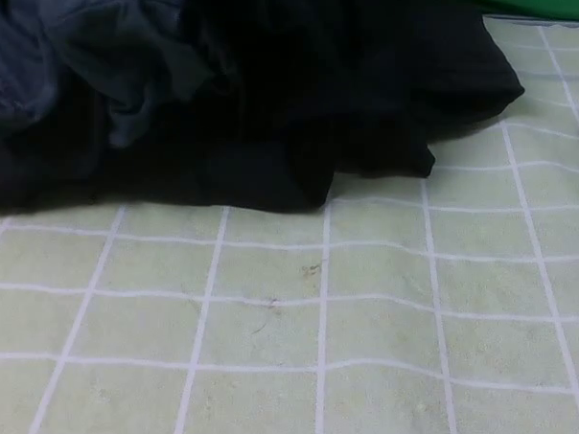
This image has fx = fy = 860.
Is the camera closer to the point at column 577, row 427 than to the point at column 96, row 264?
Answer:
Yes
Let me know the depth of the point at column 492, row 71. Report lengths in mm. No need to be exact.
Answer:
476 millimetres
I'd like the distance from the camera to the point at column 94, row 116. Report lengths in mm. No need to be exact.
Answer:
376 millimetres
